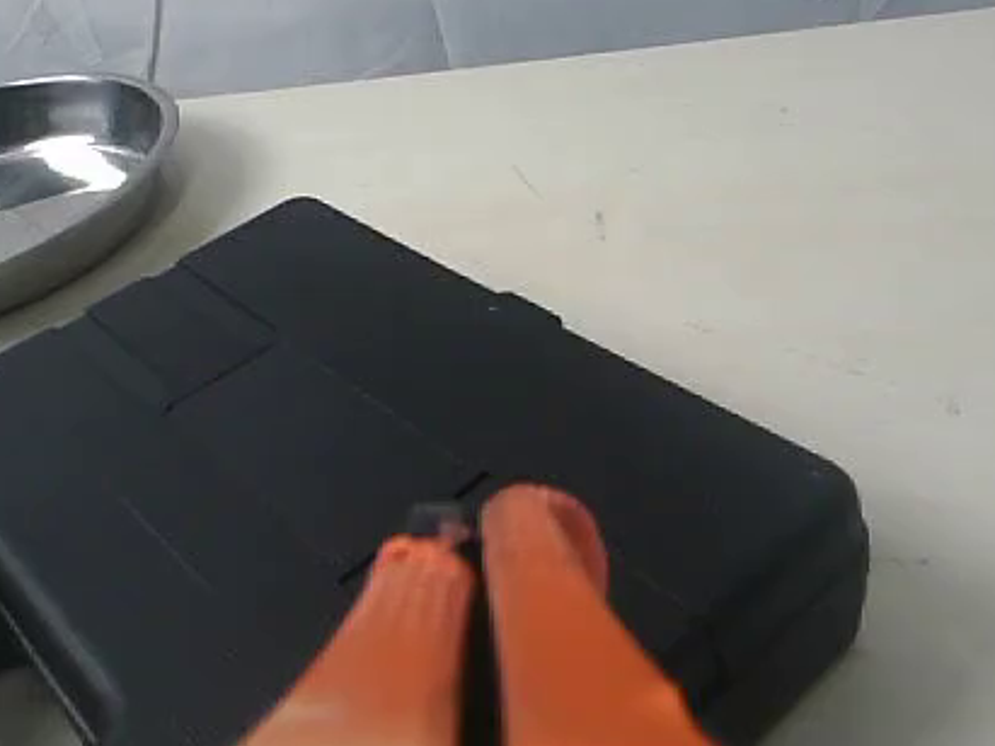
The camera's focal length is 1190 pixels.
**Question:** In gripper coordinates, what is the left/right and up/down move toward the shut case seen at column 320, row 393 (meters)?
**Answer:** You'd move 0.045 meters to the left and 0.081 meters down.

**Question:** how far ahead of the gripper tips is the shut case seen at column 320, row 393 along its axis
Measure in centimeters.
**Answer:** 20.9 centimeters or so.

